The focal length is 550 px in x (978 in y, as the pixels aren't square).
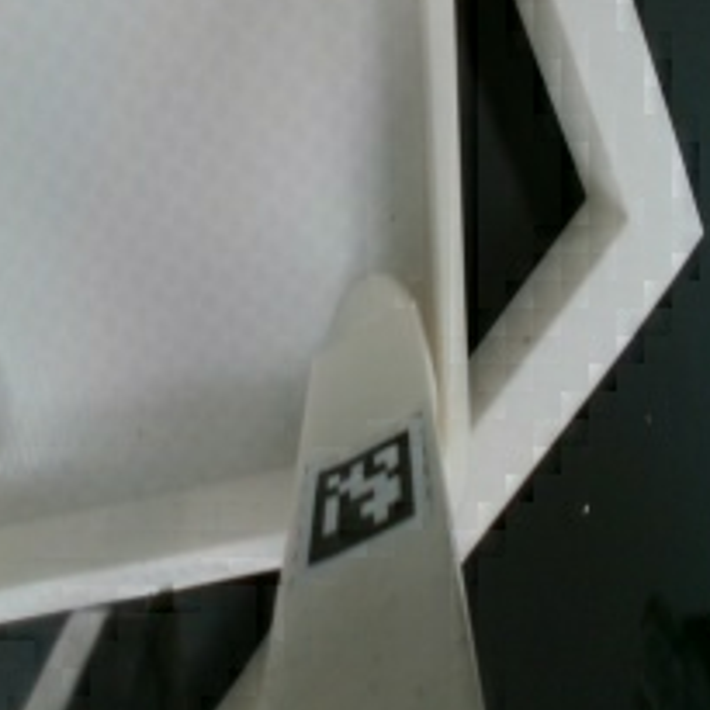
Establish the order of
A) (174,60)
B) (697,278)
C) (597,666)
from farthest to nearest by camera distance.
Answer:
(597,666), (697,278), (174,60)

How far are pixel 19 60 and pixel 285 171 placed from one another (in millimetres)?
86

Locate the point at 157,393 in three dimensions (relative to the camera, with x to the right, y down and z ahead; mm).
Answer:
(-71, 8, 199)

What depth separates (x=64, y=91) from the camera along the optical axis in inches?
7.15

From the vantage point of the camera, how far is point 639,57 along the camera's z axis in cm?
16.8

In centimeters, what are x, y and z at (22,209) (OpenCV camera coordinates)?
(-11.0, -2.7, 18.6)

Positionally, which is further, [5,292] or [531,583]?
[531,583]

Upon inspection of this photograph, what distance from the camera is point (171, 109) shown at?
0.608 ft

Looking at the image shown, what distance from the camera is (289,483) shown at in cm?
20.4

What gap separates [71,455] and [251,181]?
8.5cm

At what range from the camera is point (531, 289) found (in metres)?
0.199

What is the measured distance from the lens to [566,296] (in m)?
0.179

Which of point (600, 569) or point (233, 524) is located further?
point (600, 569)

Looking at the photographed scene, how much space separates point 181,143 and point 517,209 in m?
0.119

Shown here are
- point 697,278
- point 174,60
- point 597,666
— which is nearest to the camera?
point 174,60

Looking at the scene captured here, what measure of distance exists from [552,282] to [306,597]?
126 millimetres

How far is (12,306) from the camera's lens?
0.623 ft

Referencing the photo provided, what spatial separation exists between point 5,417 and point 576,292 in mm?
197

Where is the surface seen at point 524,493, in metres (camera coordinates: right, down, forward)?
(0.069, 0.032, 0.220)

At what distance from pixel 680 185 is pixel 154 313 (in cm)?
17.9

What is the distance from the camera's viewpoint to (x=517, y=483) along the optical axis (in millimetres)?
187

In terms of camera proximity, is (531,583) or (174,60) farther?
(531,583)

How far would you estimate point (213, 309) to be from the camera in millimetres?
196
